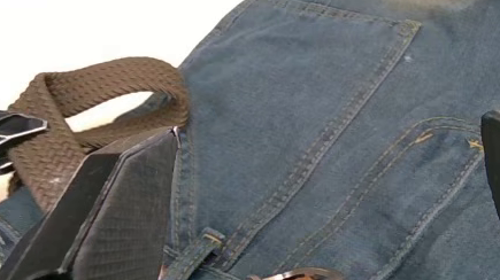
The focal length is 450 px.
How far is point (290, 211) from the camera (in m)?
0.229
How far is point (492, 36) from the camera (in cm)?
28.4
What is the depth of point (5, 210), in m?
0.231
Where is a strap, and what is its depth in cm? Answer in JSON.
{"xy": [47, 160], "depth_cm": 22.5}
